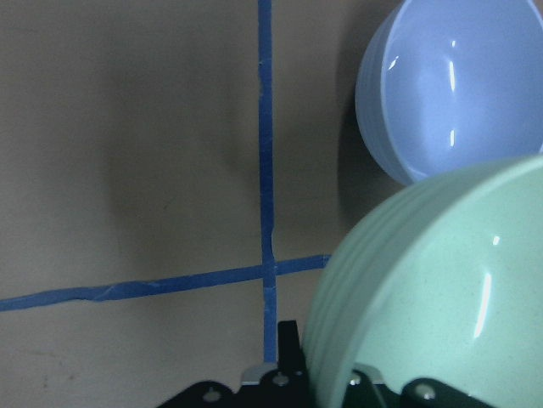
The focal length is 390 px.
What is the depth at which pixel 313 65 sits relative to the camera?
0.927 feet

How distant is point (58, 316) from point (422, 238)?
0.226 meters

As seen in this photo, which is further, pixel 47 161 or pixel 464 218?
pixel 47 161

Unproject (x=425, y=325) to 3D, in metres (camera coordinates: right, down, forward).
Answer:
(0.065, 0.051, 0.167)

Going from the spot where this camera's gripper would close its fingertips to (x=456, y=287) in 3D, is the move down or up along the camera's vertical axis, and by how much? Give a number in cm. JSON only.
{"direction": "up", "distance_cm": 2.3}

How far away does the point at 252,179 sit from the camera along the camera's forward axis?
0.905 feet

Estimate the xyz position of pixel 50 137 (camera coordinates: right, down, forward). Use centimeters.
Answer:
(-13.0, -4.0, 22.9)

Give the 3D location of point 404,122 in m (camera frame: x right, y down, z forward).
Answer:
(0.100, -0.064, 0.303)

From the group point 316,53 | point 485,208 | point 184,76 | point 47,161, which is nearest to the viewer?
point 485,208

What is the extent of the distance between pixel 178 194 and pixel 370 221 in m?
0.154

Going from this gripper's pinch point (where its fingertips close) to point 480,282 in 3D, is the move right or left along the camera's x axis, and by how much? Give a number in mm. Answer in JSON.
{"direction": "right", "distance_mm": 77}

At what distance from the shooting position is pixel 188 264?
0.871 ft

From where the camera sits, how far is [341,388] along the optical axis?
10.7 cm

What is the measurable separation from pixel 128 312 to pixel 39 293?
5.3 centimetres

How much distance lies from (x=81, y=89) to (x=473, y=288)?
0.234 m

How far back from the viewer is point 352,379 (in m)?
0.113

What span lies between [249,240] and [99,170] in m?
0.108

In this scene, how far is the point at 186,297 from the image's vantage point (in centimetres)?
26.7

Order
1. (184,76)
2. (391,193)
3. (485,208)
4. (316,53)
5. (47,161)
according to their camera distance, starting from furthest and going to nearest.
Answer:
(391,193)
(316,53)
(184,76)
(47,161)
(485,208)

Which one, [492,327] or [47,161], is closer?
[492,327]

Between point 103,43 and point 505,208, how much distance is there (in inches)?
9.08

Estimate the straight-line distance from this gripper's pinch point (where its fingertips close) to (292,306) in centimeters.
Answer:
13.8

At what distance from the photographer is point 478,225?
0.161 metres

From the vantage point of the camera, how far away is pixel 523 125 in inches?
11.33

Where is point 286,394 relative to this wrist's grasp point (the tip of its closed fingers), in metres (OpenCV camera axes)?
(-0.009, -0.006, -0.053)

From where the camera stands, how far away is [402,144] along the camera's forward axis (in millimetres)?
303

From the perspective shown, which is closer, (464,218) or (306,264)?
(464,218)
